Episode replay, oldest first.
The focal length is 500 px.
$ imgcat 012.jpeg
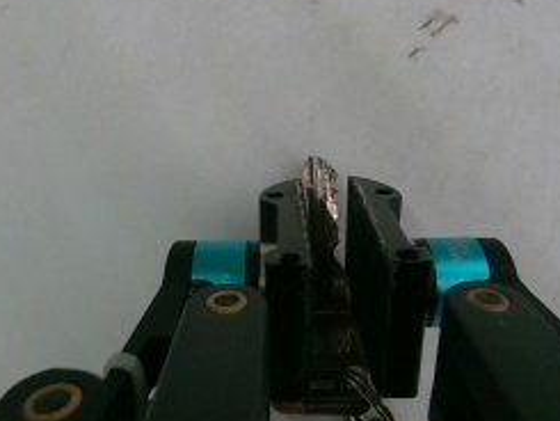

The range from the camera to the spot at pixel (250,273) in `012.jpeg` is 3.2 inches.
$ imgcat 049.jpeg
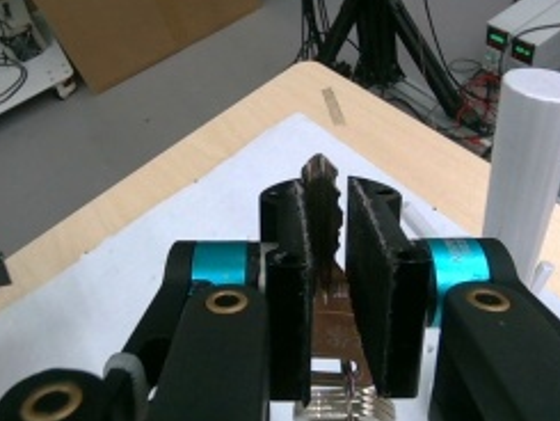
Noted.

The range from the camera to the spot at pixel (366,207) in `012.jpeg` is 3.4 inches.
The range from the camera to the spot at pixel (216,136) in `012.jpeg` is 4.7 inches.
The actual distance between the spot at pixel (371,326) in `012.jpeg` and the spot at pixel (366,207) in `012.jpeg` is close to 0.8 inches.
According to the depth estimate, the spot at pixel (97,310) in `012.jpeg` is 4.5 inches from the camera.
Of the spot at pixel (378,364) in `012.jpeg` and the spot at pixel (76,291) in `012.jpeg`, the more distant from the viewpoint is the spot at pixel (76,291) in `012.jpeg`.
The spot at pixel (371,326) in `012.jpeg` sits 3.3 inches from the camera.
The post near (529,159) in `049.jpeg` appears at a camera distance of 5.2 inches.
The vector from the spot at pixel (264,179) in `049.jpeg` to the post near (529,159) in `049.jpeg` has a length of 14.5 inches.
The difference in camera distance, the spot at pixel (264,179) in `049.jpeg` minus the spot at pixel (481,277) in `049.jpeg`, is 16.3 inches.
